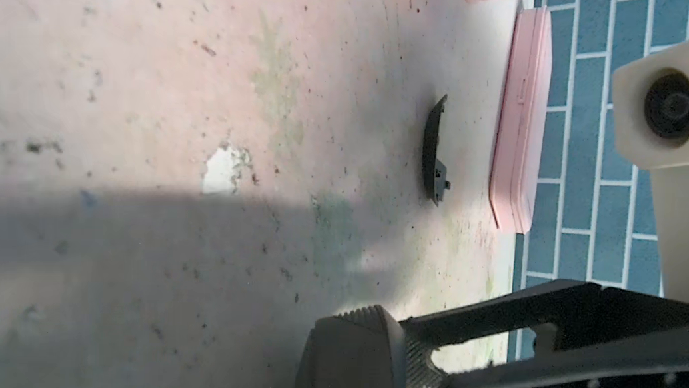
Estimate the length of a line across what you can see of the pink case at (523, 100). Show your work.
True size ~ 19.6 cm
Edge pixels: (507, 231), (535, 9)
Apparent size = sqrt((535 - 507)**2 + (231 - 9)**2) = 224 px
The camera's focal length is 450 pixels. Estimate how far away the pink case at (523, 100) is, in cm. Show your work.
Distance from the camera = focal length * true size / apparent size = 450 * 19.6 / 224 = 39.4 cm
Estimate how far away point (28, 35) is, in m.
0.07
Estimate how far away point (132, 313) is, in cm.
8.5
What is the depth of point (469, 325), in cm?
15.5
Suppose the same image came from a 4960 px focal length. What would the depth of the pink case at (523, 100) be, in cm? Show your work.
Distance from the camera = focal length * true size / apparent size = 4960 * 19.6 / 224 = 434.0 cm
